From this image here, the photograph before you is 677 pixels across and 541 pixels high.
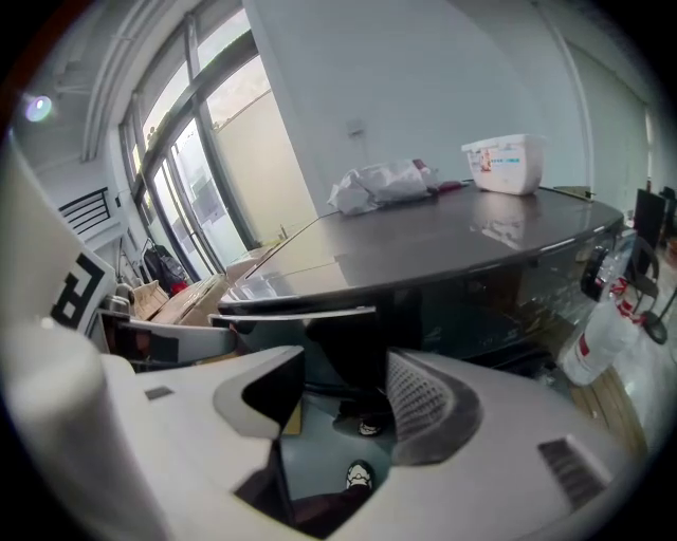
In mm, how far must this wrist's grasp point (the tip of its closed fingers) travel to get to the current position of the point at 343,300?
31

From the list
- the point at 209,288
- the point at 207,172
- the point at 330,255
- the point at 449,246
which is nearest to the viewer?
the point at 449,246

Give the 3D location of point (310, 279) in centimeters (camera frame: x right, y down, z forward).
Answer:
(-3.2, 1.1, 14.7)

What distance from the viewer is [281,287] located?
5.97 inches

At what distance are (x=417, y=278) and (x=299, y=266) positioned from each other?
12.9 cm

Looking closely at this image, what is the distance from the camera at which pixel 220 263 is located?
1.799 m

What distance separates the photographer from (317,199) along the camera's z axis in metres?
0.947

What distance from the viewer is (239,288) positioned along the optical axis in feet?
0.620

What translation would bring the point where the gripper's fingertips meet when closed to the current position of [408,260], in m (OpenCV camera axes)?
(0.058, -0.059, 0.015)

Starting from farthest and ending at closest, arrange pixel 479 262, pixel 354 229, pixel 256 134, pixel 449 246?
pixel 256 134
pixel 354 229
pixel 449 246
pixel 479 262

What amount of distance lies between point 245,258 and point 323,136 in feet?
3.647

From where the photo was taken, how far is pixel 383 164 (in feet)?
1.074

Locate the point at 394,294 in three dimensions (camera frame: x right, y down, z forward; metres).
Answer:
(0.033, 0.018, 0.104)

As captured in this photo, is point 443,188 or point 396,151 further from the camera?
point 396,151

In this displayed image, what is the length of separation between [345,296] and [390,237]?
98mm

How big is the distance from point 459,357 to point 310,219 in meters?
1.417

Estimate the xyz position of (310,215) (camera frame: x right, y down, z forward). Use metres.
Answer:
(-0.303, -0.468, 1.349)

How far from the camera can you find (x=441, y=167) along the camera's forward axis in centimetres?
73.4

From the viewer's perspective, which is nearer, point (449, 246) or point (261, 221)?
point (449, 246)

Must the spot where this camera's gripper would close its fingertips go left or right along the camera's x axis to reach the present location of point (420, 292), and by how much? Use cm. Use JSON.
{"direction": "right", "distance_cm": 5.7}

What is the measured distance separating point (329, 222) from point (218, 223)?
1.858m

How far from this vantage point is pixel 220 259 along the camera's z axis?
5.869 ft

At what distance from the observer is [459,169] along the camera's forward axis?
71.5cm

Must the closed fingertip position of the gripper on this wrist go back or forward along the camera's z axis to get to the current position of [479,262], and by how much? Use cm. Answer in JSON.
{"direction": "back", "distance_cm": 1.9}

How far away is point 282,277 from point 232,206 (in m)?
1.734

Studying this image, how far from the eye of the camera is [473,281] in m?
0.089

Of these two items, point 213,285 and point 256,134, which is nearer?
point 213,285
